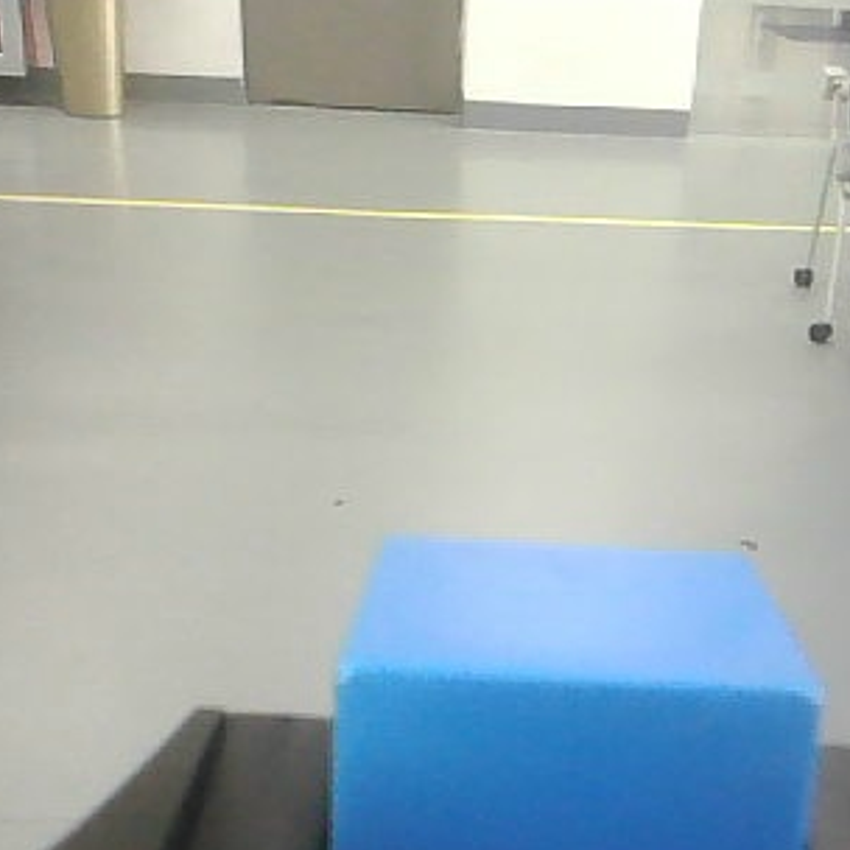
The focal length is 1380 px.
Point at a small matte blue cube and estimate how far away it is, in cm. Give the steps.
Position in the image: (577, 728)
Endpoints: (332, 811), (807, 831)
Span in pixels = √((807 − 332)² + (831 − 811)²) = 475 px
Physical span ≈ 3.3 cm
Distance from the camera = focal length × physical span / span in pixels = 1380 × 3.3 / 475 = 9.6 cm
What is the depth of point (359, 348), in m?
3.11
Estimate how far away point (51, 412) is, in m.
2.72
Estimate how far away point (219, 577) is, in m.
2.19
